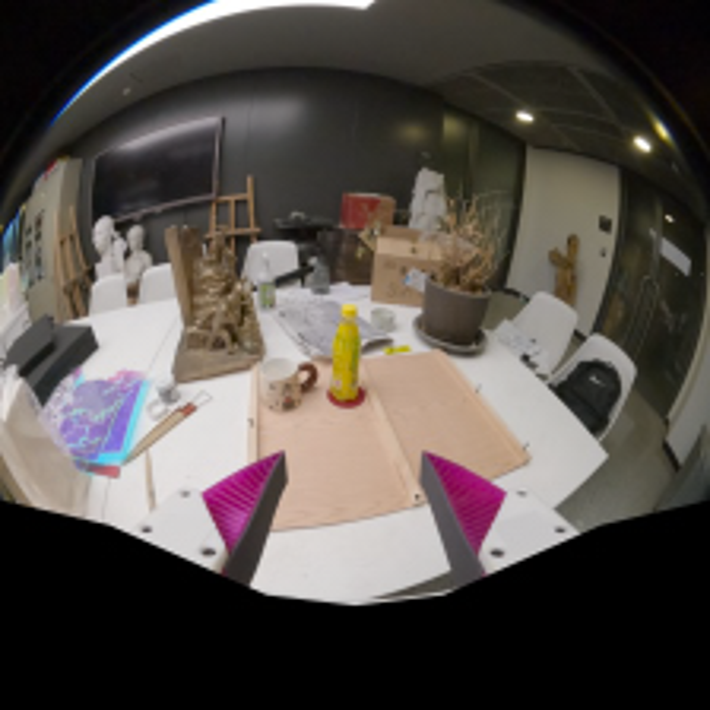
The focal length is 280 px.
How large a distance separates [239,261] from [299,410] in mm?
2293

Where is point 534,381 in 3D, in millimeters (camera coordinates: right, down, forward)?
(580, 90, 763)

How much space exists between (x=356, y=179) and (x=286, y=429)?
2593mm

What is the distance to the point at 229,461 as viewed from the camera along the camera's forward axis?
47.3 cm

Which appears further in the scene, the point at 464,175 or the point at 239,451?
the point at 464,175

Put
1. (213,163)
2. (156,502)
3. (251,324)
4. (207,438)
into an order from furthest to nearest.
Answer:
(213,163), (251,324), (207,438), (156,502)

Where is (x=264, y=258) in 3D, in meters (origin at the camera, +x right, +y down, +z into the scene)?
(-0.329, -0.347, 0.928)

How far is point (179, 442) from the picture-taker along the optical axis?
0.486 meters

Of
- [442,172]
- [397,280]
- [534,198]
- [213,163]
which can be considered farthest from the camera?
[534,198]

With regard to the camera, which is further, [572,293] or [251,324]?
[572,293]

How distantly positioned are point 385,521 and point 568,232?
4.135 meters

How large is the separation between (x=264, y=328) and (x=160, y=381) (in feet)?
1.434

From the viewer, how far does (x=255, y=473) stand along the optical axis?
12.6 centimetres

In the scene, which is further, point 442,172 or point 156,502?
point 442,172

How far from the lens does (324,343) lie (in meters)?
0.842

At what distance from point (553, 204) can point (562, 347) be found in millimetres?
3025

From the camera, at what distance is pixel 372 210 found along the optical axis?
2.128 m

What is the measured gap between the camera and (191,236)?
755 millimetres

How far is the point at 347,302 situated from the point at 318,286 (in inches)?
5.89

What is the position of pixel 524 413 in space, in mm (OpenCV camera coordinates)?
(456, 161, 636)

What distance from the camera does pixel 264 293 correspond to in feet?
3.202

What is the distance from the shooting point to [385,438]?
21.73 inches

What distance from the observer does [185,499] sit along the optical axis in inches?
3.45
